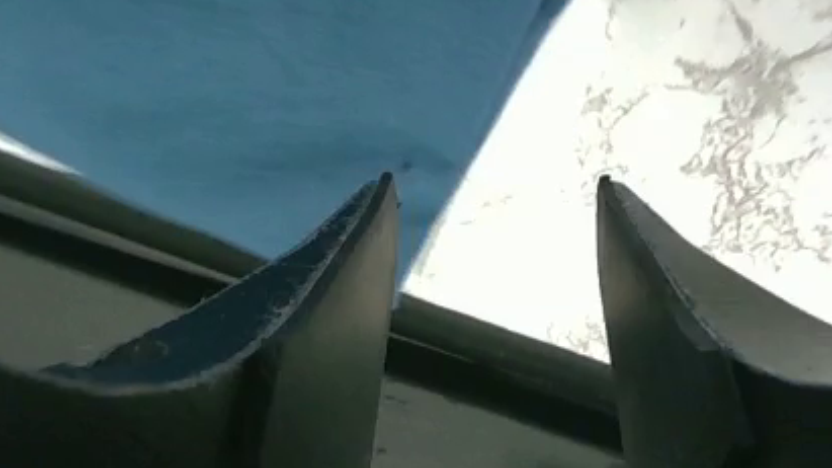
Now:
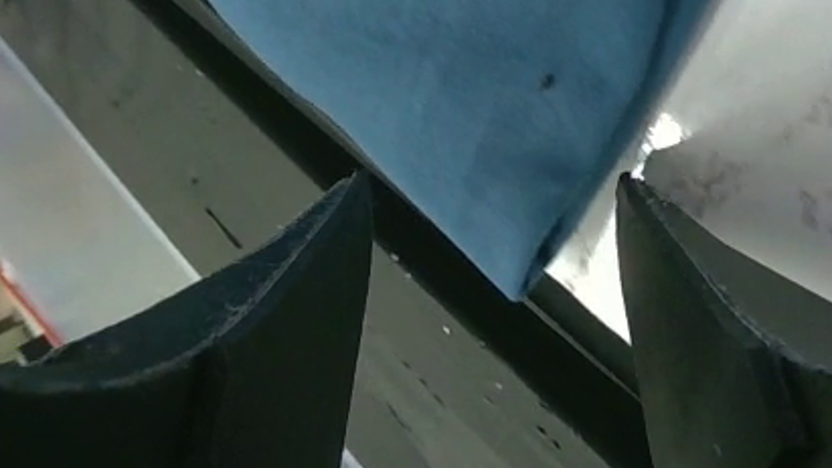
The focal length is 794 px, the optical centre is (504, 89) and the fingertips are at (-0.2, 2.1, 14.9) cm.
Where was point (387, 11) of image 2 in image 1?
[274, 146]
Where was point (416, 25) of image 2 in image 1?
[298, 150]
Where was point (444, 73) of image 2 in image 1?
[323, 176]
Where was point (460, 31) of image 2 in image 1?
[335, 148]
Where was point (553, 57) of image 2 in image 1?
[408, 153]
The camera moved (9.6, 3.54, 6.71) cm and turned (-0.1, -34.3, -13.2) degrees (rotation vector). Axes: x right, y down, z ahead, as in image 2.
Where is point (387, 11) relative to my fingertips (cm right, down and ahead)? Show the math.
Same point in image 1: (274, 146)
Lens distortion: small
Corrected for the turn = (274, 146) rotated by (0.1, 34.3, 13.2) degrees = (753, 147)
Shift in x = 753 - 387 = 366 px
Pixels from centre = 753 - 504 = 249 px
Depth = (focal length × move right - pixels from centre × move ahead) / shift = (794 × 9.6 - 249 × 6.71) / 366 = (7622.4 - 1670.79) / 366 = 5951.61 / 366 = 16.3 cm
Right of the camera = (x - centre x) × depth / focal length = (387 - 504) × 16.3 / 794 = -2.4 cm
Down from the camera = (y - centre y) × depth / focal length = (11 - 89) × 16.3 / 794 = -1.6 cm
Offset = (right, down, depth) - fingertips = (-2.4, -1.6, 16.3) - (-0.2, 2.1, 14.9) = (-2.2, -3.7, 1.4) cm
Between the fingers? no
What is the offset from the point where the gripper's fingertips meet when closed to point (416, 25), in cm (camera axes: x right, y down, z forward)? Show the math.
Same point in image 1: (298, 150)
Lens distortion: small
Corrected for the turn = (298, 150) rotated by (0.1, 34.3, 13.2) degrees = (776, 157)
Shift in x = 776 - 416 = 360 px
Pixels from centre = 776 - 504 = 272 px
Depth = (focal length × move right - pixels from centre × move ahead) / shift = (794 × 9.6 - 272 × 6.71) / 360 = (7622.4 - 1825.12) / 360 = 5797.28 / 360 = 16.1 cm
Right of the camera = (x - centre x) × depth / focal length = (416 - 504) × 16.1 / 794 = -1.8 cm
Down from the camera = (y - centre y) × depth / focal length = (25 - 89) × 16.1 / 794 = -1.3 cm
Offset = (right, down, depth) - fingertips = (-1.8, -1.3, 16.1) - (-0.2, 2.1, 14.9) = (-1.6, -3.4, 1.2) cm
Between the fingers? no
